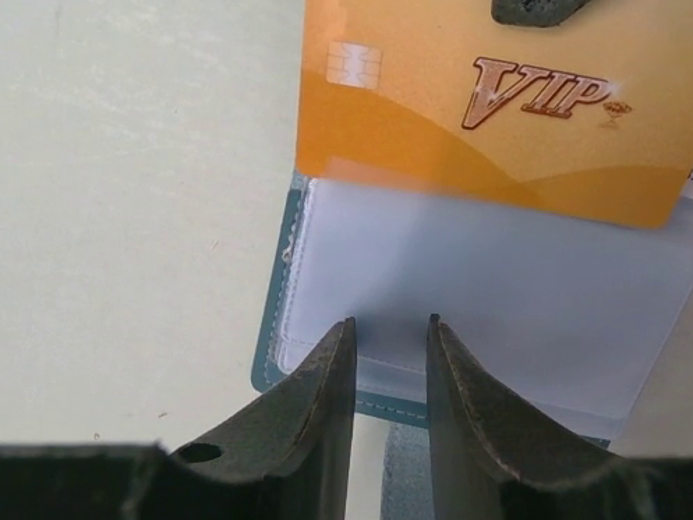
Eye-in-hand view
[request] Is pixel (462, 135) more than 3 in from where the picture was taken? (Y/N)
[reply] Y
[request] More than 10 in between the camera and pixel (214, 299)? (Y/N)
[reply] N
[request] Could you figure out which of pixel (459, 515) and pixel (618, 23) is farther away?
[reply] Pixel (618, 23) sits farther back.
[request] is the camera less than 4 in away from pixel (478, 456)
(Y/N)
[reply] Y
